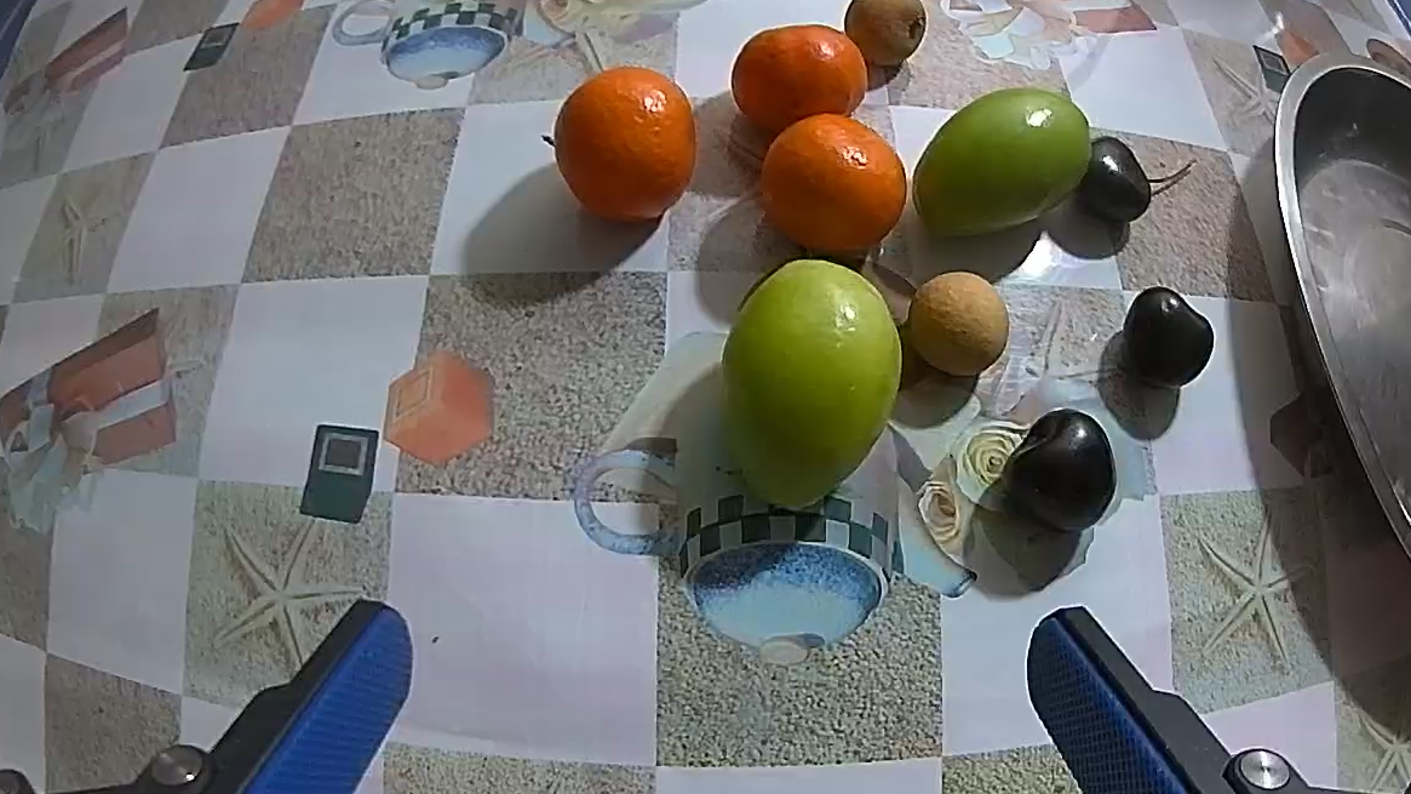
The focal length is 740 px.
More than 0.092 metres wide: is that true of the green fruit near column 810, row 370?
no
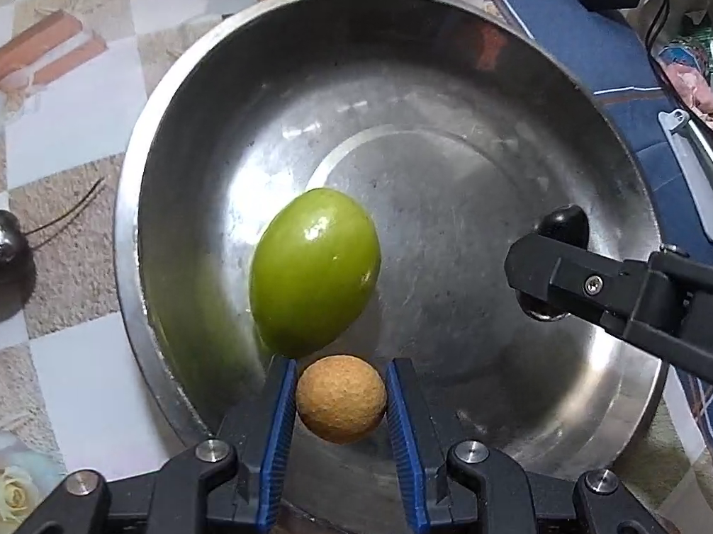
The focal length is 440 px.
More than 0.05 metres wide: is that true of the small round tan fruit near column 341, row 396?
no
